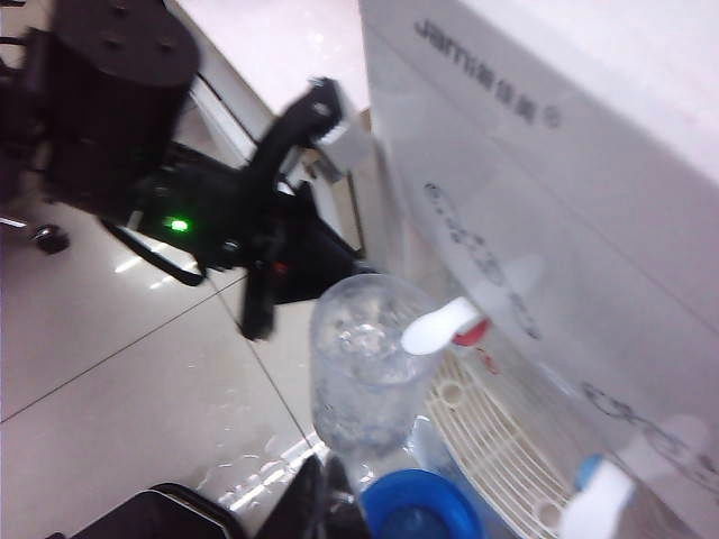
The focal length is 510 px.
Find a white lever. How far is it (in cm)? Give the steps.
Position in the image: (445, 323)
Edge pixels: (430, 312), (450, 341)
Apparent size = √((450 − 430)² + (341 − 312)²) = 35 px
Physical size ≈ 1.8 cm
Depth = focal length × physical size ÷ apparent size = 510 × 1.8 ÷ 35 = 26.2 cm
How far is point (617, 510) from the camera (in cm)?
22.5
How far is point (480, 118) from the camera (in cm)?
17.7
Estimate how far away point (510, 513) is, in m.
0.419
